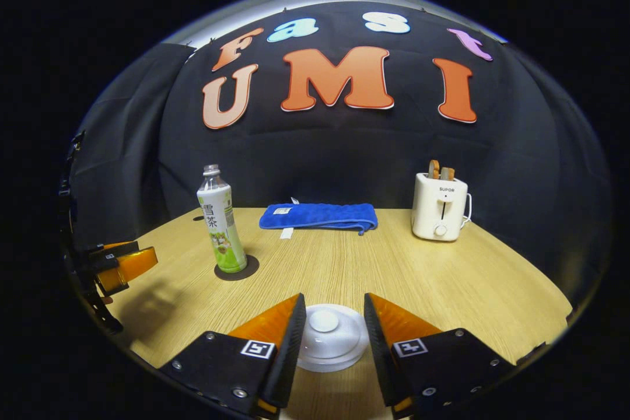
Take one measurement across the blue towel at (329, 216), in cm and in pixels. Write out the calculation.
Actual size ~ 38.4 cm
Endpoints: (259, 220), (376, 214)
Size in pixels = sqrt((376 - 259)**2 + (220 - 214)**2) = 117 px
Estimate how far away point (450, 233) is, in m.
0.41
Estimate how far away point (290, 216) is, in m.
0.57
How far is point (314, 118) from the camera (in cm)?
57.4
